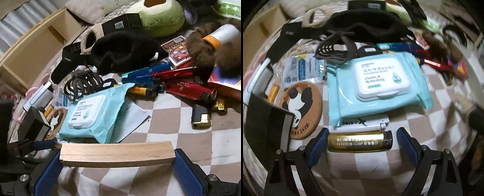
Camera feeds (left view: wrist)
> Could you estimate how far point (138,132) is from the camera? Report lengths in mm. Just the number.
167
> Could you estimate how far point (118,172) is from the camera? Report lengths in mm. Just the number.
138
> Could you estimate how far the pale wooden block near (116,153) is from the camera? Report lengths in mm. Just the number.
100
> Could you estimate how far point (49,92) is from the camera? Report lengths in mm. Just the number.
407
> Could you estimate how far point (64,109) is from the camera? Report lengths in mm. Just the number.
304
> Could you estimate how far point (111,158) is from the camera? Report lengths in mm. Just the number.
97
